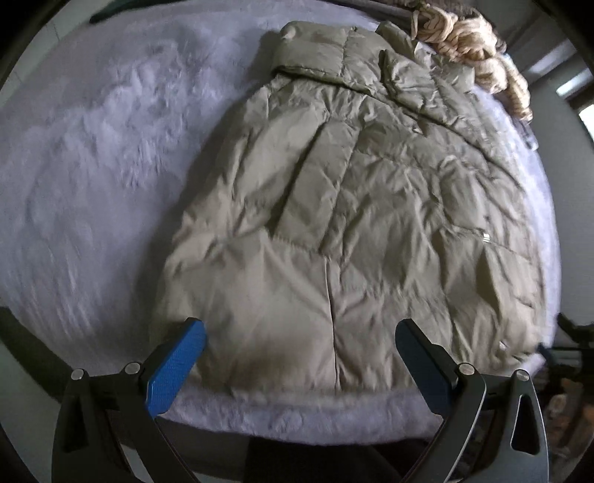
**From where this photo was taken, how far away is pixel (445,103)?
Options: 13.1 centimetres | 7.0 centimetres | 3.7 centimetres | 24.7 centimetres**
24.7 centimetres

